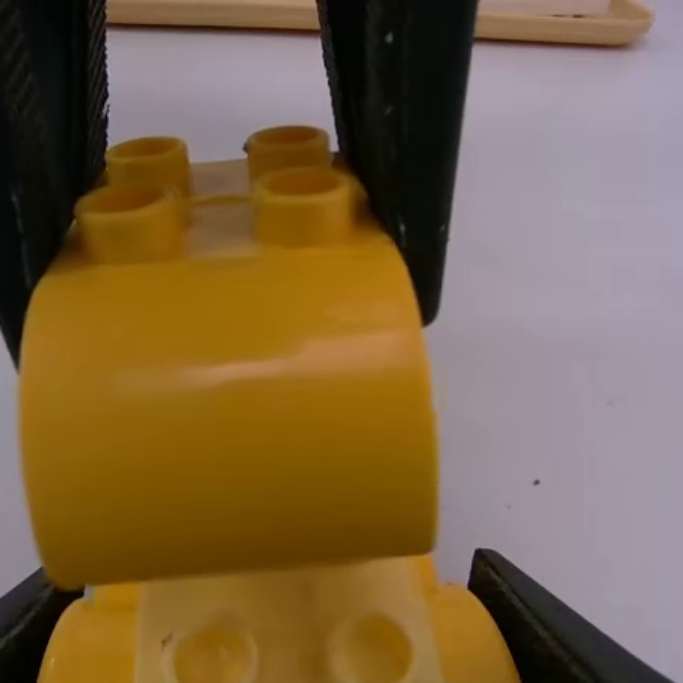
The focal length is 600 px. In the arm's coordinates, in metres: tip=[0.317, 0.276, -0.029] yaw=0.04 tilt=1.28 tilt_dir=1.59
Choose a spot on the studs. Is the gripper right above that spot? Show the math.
Studs: pixel (212, 667)
Where the gripper would land: (278, 586)
Offset right in the picture ~ -0.008 m
Offset up in the picture ~ -0.023 m
Picture right, in the arm's axes = (cos(yaw), sin(yaw)) = (cos(0.04), sin(0.04)) = (0.999, 0.040)
Picture up, in the arm's axes = (-sin(yaw), cos(yaw)) = (-0.040, 0.999)
Move = offset right * picture right + offset up * picture up = -0.008 * (0.999, 0.040) + (-0.023) * (-0.040, 0.999) = (-0.007, -0.023) m
Target = tip + move = (0.317, 0.276) + (-0.007, -0.023) = (0.310, 0.253) m
Distance to move = sqrt((-0.007)**2 + (-0.023)**2) = 0.024 m
Lined up (within 0.02 m)? 0.024 >= 0.02, so no
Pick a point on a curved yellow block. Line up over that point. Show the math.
Curved yellow block: pixel (227, 408)
Where the gripper would land: (278, 586)
Offset right in the picture ~ -0.007 m
Offset up in the picture ~ -0.014 m, after correcting for the viewing angle (in raw pixels, the point is above the landing spot)
Picture right, in the arm's axes = (cos(yaw), sin(yaw)) = (cos(0.04), sin(0.04)) = (0.999, 0.040)
Picture up, in the arm's axes = (-sin(yaw), cos(yaw)) = (-0.040, 0.999)
Move = offset right * picture right + offset up * picture up = -0.007 * (0.999, 0.040) + (-0.014) * (-0.040, 0.999) = (-0.006, -0.014) m
Target = tip + move = (0.317, 0.276) + (-0.006, -0.014) = (0.311, 0.262) m
Distance to move = sqrt((-0.006)**2 + (-0.014)**2) = 0.015 m
Lined up already (within 0.02 m)? 0.015 < 0.02, so yes
